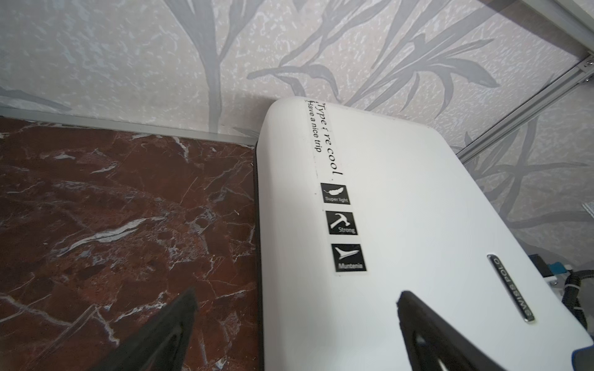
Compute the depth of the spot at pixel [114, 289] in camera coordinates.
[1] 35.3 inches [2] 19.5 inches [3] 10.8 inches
3

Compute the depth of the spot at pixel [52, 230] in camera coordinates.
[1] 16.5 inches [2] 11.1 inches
2

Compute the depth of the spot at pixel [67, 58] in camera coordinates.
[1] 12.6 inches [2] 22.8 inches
1

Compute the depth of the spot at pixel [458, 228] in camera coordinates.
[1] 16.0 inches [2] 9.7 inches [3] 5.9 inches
2

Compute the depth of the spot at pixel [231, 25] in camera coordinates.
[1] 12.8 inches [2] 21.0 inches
1

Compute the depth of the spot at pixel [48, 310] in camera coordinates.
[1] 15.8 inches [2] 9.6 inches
2

